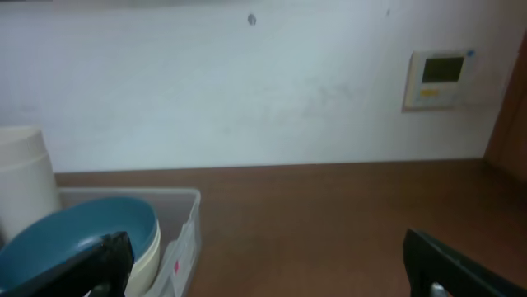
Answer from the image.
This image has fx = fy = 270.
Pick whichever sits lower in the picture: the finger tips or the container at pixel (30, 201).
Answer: the finger tips
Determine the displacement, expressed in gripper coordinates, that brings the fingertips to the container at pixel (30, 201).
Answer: left: 0.298 m, down: 0.133 m, forward: 0.206 m
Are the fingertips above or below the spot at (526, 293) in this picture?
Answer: above
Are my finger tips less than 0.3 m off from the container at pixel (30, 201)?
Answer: no
